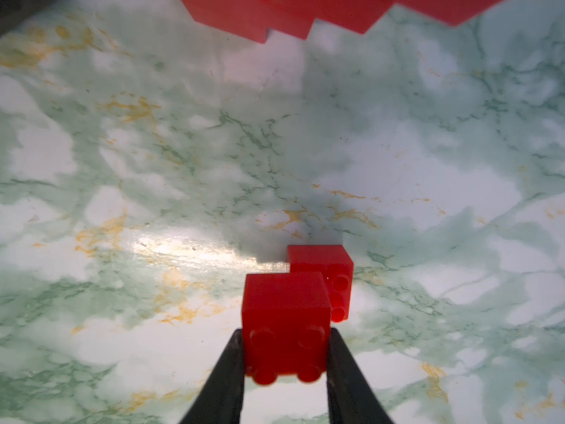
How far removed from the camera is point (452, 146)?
12.5 centimetres

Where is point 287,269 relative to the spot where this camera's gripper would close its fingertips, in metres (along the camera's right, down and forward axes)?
(0.004, -0.019, 0.041)

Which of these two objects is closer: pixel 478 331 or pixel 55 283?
pixel 55 283

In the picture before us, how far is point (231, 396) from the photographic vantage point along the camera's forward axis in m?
0.069

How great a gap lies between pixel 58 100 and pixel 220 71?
0.244 feet

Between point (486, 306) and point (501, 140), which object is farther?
point (486, 306)

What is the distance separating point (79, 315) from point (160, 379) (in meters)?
0.061

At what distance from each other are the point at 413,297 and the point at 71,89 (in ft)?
0.681

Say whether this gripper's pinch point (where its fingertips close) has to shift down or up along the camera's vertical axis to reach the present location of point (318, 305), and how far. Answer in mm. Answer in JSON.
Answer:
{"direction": "up", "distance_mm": 19}

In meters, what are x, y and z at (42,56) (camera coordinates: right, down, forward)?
(-0.104, -0.063, 0.099)

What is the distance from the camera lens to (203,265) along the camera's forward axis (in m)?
0.132

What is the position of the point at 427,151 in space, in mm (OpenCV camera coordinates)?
(75, -30, 125)

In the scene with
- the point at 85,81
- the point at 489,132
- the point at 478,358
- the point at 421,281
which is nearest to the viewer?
the point at 85,81

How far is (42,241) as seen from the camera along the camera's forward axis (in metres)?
0.121

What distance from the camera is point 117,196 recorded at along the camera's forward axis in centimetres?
11.8

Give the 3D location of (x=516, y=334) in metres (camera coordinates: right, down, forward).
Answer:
(0.158, 0.078, 0.165)

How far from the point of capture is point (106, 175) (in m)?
0.115

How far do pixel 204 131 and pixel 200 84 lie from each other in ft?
0.063

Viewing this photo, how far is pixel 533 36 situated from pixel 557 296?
150 mm

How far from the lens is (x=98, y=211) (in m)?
0.119

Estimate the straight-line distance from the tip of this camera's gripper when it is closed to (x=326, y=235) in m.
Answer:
0.058

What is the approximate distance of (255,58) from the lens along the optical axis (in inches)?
4.19

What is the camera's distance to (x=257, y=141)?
11.6cm

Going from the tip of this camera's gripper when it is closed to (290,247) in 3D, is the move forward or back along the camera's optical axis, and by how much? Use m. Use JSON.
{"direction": "forward", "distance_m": 0.035}

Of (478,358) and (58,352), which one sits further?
(478,358)

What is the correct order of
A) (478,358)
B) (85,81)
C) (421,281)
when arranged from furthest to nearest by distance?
(478,358)
(421,281)
(85,81)

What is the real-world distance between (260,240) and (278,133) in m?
0.054
